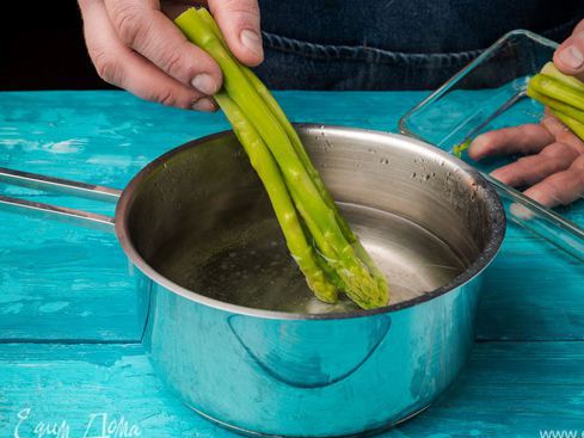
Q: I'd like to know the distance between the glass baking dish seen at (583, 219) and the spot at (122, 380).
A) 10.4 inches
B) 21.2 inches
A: A)
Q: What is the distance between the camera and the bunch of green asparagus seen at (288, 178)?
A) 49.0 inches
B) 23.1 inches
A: B)
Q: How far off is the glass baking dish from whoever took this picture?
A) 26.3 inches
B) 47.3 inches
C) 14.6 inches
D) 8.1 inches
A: A)
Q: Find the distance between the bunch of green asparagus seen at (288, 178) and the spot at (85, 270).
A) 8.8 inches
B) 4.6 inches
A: B)
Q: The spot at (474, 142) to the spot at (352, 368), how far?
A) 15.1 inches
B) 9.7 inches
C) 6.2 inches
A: B)
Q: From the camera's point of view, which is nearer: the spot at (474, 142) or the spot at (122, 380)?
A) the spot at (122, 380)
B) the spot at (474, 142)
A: A)
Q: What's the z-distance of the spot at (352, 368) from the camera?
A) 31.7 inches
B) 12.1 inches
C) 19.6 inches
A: C)
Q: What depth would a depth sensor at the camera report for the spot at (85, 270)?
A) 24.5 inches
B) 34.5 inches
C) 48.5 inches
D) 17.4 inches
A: A)
